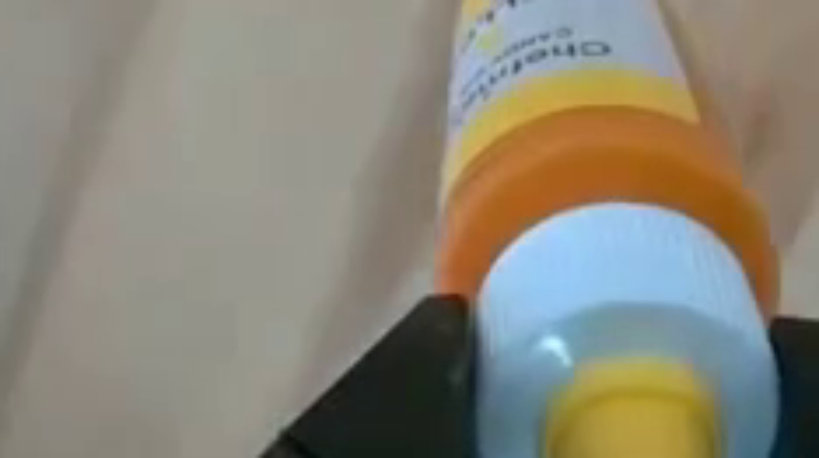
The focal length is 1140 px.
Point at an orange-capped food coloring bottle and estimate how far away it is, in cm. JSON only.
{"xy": [607, 249], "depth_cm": 9.5}
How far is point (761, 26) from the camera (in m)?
0.223
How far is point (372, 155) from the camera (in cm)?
22.9
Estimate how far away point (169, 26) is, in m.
0.219
